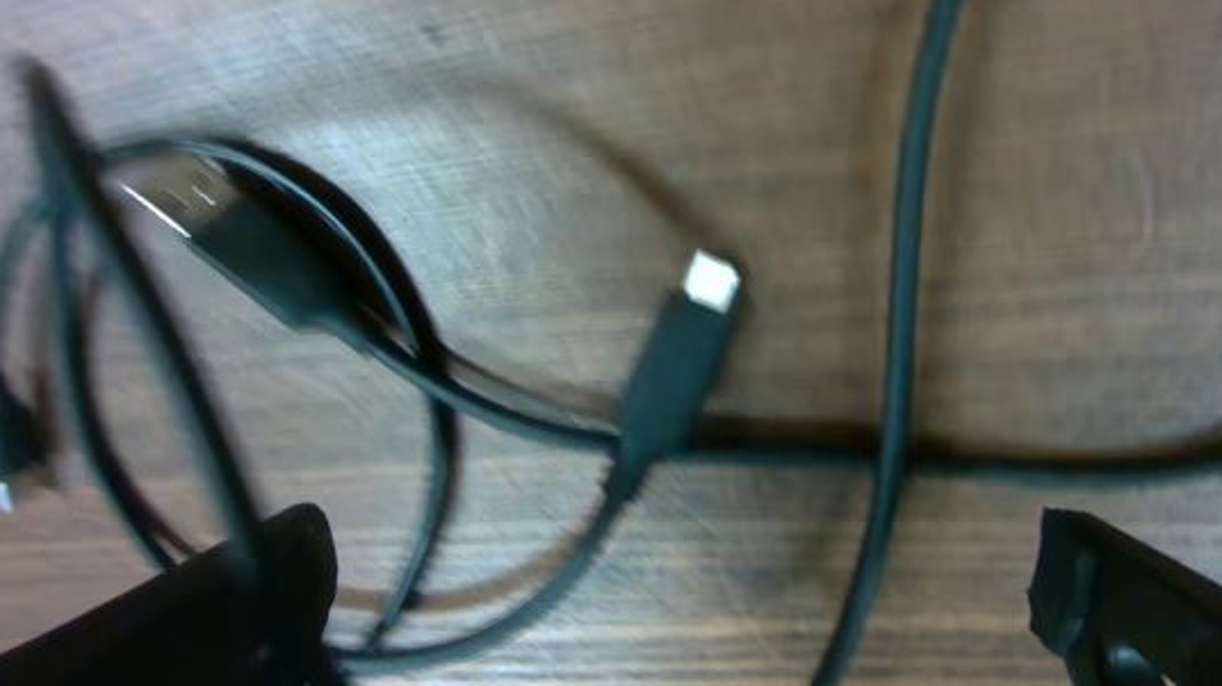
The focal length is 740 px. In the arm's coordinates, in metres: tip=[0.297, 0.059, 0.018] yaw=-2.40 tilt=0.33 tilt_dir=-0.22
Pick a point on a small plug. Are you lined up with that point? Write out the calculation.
Small plug: at (14, 445)
Where the gripper would land: (730, 453)
Offset right in the image: about -0.159 m
Offset up in the image: about -0.013 m
Image right, in the arm's axes = (cos(yaw), sin(yaw)) = (cos(-2.40), sin(-2.40)) = (-0.737, -0.675)
Image up, in the arm's axes = (-sin(yaw), cos(yaw)) = (0.675, -0.737)
Move = offset right * image right + offset up * image up = -0.159 * (-0.737, -0.675) + (-0.013) * (0.675, -0.737) = (0.108, 0.117) m
Target = tip + move = (0.297, 0.059) + (0.108, 0.117) = (0.405, 0.176) m
Distance to move = sqrt(0.108^2 + 0.117^2) = 0.159 m
Lined up (within 0.02 m)? 0.159 >= 0.02, so no
